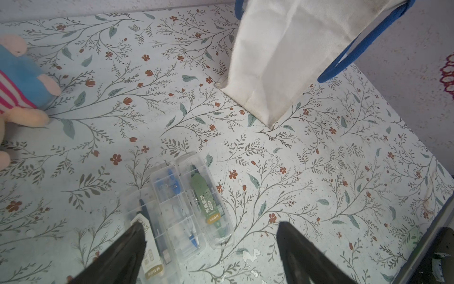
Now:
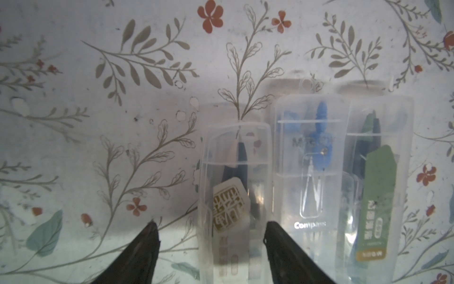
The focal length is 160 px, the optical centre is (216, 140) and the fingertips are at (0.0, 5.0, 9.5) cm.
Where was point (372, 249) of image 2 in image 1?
[213, 215]
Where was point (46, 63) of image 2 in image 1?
[44, 208]
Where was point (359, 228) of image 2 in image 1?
[201, 209]
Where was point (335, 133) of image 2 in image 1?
[179, 176]
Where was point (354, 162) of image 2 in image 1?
[189, 183]
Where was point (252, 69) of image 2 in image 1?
[139, 169]
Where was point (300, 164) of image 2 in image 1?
[168, 195]
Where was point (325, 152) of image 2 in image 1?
[176, 186]
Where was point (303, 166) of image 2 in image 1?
[169, 195]
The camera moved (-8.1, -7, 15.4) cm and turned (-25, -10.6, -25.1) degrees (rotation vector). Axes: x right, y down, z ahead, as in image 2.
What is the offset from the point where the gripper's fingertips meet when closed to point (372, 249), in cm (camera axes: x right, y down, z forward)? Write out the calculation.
Same point in image 1: (213, 215)
Lens distortion: small
Corrected for the turn = (213, 215) rotated by (25, 10.6, 25.1) degrees = (227, 141)
Shift in x = 227 - 372 = -145 px
Pixels from centre = 227 - 216 = 11 px
Depth = (focal length * move right - pixels from centre * move ahead) / shift = (160 * (-8.1) - 11 * 15.4) / (-145) = (-1296 - 169.4) / (-145) = -1465.4 / (-145) = 10.1 cm
Right of the camera: about 10.0 cm
Down from the camera: about 6.5 cm
Offset = (right, down, depth) - fingertips = (10.0, 6.5, 10.1) - (0.0, 5.0, 9.5) = (10.0, 1.5, 0.6) cm
Is that point where the fingertips would close? no
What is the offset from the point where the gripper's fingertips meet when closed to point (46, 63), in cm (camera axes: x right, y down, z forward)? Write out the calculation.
Same point in image 1: (44, 208)
Lens distortion: small
Corrected for the turn = (44, 208) rotated by (25, 10.6, 25.1) degrees = (99, 71)
Shift in x = 99 - 46 = 53 px
Pixels from centre = 99 - 216 = -117 px
Depth = (focal length * move right - pixels from centre * move ahead) / shift = (160 * (-8.1) - (-117) * 15.4) / 53 = (-1296 - (-1801.8)) / 53 = 505.8 / 53 = 9.5 cm
Right of the camera: about -10.2 cm
Down from the camera: about -4.3 cm
Offset = (right, down, depth) - fingertips = (-10.2, -4.3, 9.5) - (0.0, 5.0, 9.5) = (-10.2, -9.3, 0.0) cm
Is that point where the fingertips would close? no
